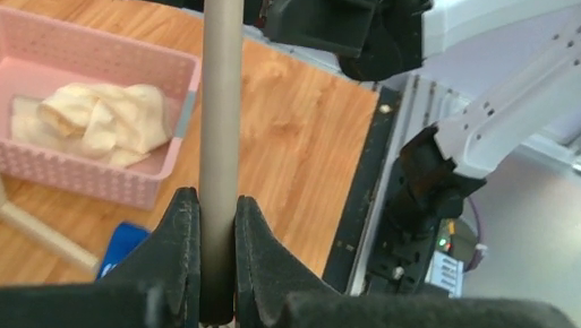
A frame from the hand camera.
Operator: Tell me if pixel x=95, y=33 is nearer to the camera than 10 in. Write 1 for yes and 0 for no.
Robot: 0
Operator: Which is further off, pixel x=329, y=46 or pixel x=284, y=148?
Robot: pixel x=284, y=148
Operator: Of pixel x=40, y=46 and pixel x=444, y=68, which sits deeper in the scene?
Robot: pixel x=444, y=68
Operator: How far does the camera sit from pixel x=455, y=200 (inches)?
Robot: approx. 22.7 in
